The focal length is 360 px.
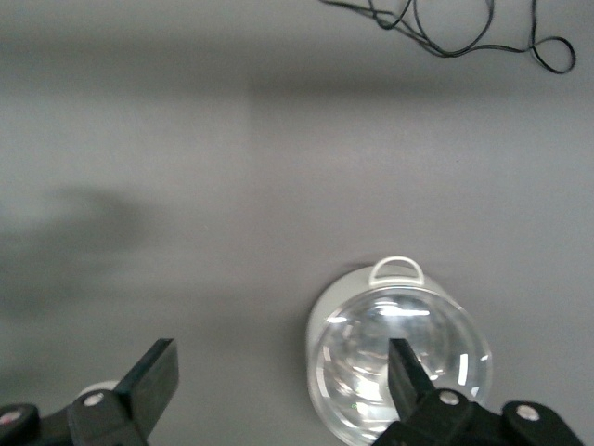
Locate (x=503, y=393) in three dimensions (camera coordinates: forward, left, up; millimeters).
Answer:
(615, -352, -292)

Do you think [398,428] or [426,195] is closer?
[398,428]

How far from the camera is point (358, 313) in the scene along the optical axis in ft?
1.883

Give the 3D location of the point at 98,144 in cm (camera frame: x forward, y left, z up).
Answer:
(59.4, 33.5, 13.3)

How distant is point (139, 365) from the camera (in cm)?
12.8

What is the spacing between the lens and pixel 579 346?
1.976 feet

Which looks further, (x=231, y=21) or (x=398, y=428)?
(x=231, y=21)

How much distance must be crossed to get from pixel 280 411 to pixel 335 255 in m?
0.294

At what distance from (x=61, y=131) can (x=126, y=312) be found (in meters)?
0.324

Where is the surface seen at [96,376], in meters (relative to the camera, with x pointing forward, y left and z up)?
(0.632, 0.362, -0.270)

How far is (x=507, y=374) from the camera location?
0.611 metres

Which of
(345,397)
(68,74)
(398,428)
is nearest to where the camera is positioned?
(398,428)

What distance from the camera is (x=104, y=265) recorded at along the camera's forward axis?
2.011 ft

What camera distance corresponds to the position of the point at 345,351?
0.582m

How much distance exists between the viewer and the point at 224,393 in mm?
629

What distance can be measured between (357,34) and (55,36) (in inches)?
19.31

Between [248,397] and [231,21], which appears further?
[248,397]

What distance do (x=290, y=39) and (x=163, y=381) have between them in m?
0.561

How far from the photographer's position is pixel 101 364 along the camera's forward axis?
63.0cm

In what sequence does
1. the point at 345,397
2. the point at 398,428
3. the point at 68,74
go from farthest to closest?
the point at 68,74
the point at 345,397
the point at 398,428

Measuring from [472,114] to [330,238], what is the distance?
0.992 feet

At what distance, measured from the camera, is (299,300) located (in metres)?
0.609

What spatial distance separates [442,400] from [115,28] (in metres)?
0.689
